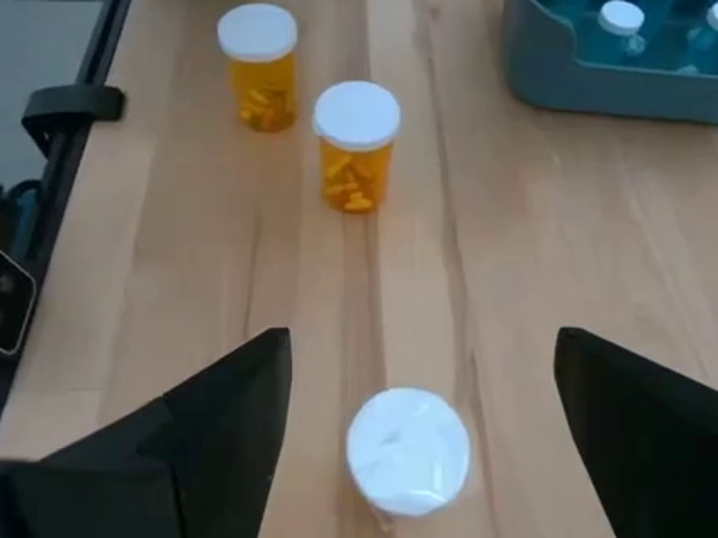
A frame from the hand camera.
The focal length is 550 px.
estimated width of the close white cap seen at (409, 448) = 1.7 inches
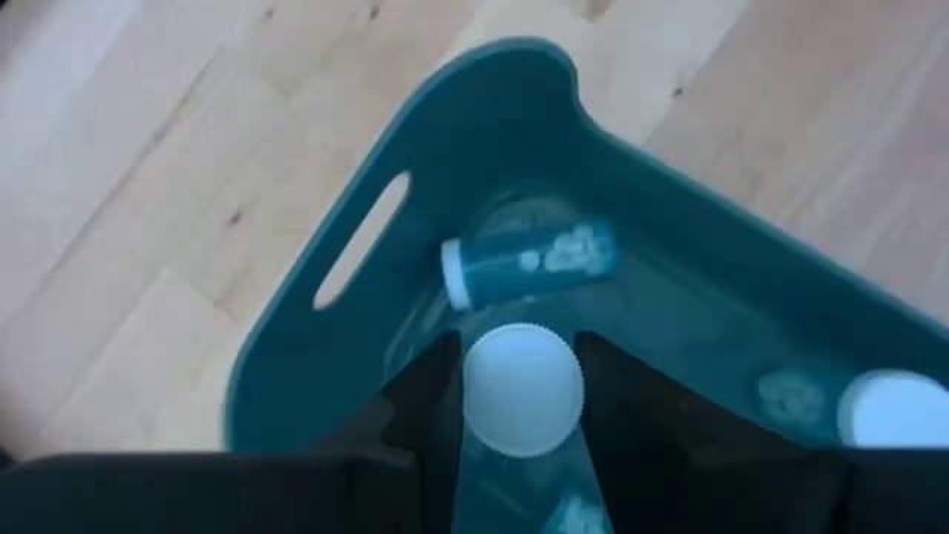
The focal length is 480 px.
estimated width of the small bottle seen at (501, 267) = 0.9 inches
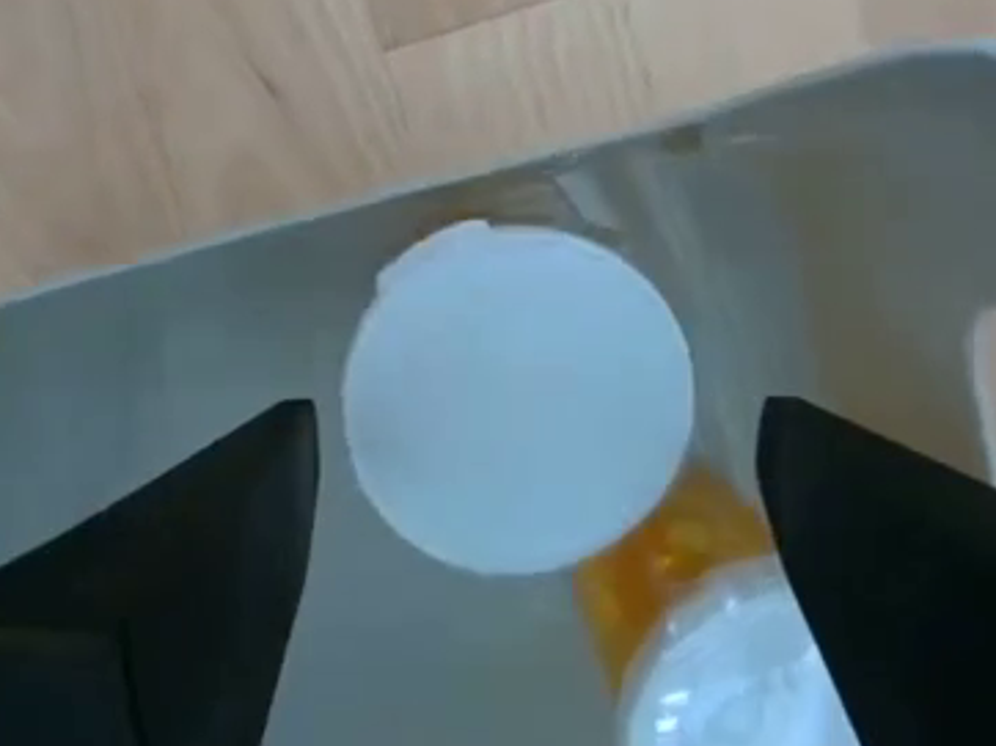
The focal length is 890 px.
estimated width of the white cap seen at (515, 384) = 1.7 inches
